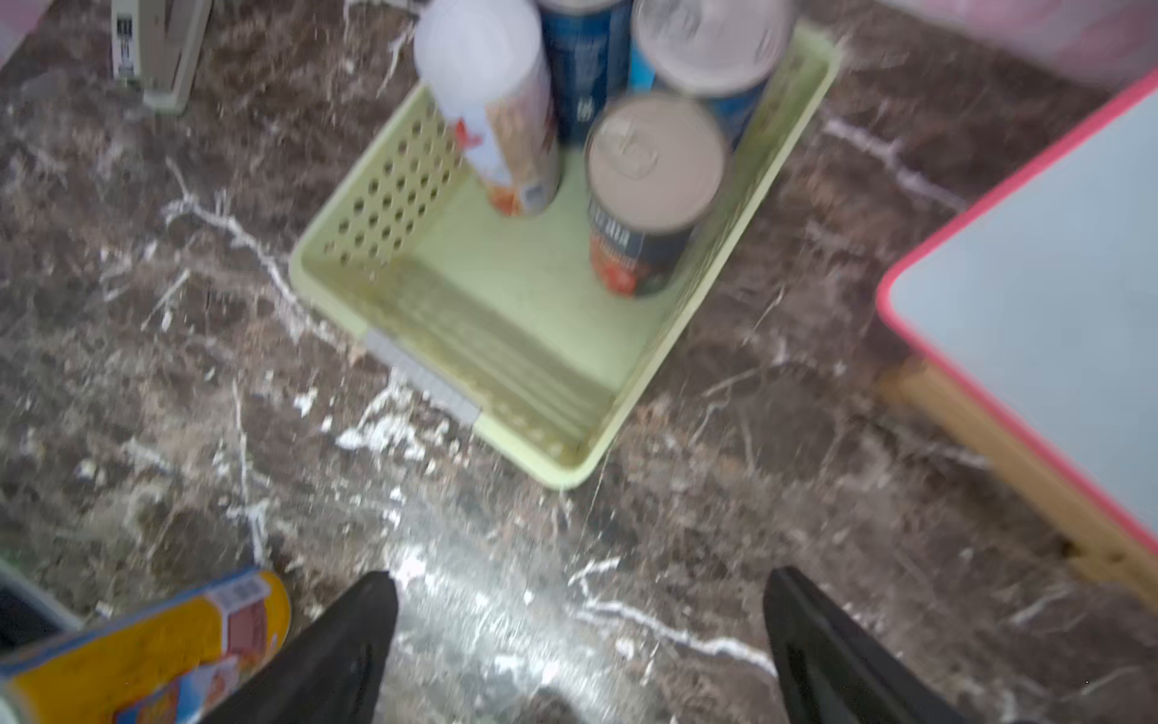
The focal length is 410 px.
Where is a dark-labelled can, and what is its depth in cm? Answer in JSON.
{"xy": [657, 146], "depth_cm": 21.4}
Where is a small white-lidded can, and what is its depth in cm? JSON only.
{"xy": [709, 49], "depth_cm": 21.8}
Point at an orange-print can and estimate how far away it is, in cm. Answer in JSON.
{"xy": [151, 667], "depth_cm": 20.2}
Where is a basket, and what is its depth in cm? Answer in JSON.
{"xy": [468, 295], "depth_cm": 31.7}
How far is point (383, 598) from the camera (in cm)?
9.0
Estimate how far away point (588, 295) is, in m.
0.313
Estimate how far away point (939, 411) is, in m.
0.242
